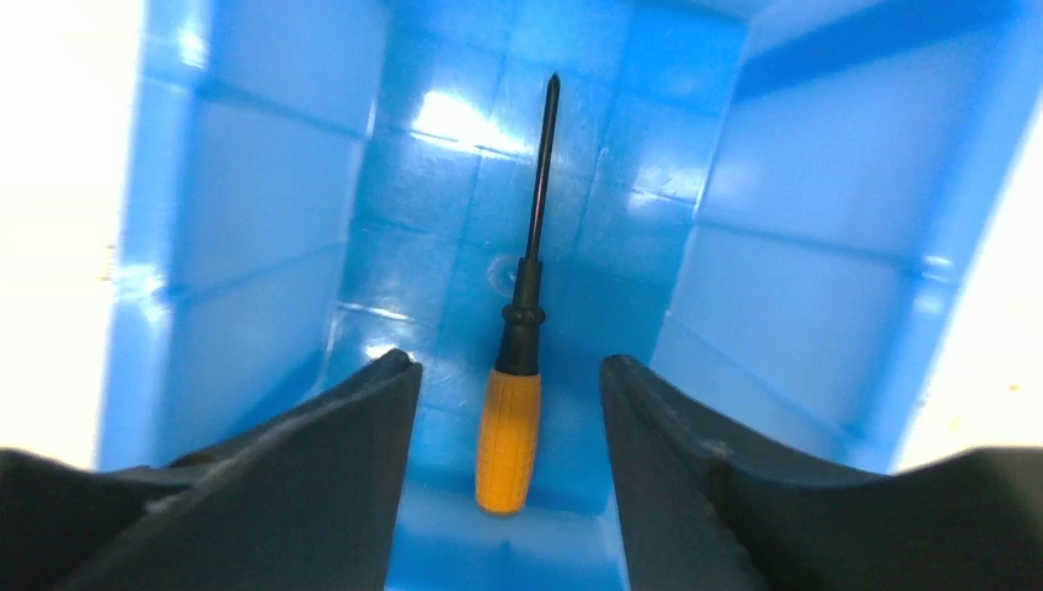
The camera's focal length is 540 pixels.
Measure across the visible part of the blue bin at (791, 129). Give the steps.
True size ≈ 15.5 cm
Opposite edges: (118, 294), (956, 294)
Size in the image = 956 - 118 = 838 px
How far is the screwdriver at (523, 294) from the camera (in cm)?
19.8
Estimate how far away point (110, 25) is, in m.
0.18
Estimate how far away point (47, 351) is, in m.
0.20
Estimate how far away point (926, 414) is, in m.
0.23
